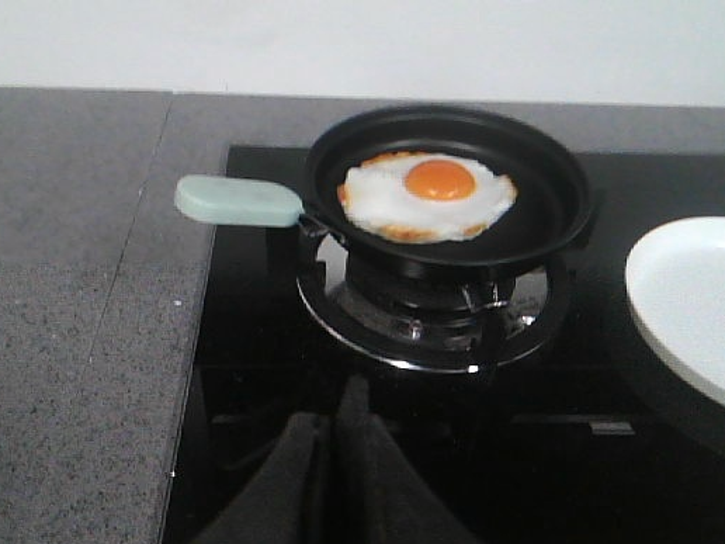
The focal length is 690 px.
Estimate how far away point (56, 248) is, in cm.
47.8
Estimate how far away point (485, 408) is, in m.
0.38
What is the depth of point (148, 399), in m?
0.38
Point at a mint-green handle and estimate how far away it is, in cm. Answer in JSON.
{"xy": [215, 200], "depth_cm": 32.4}
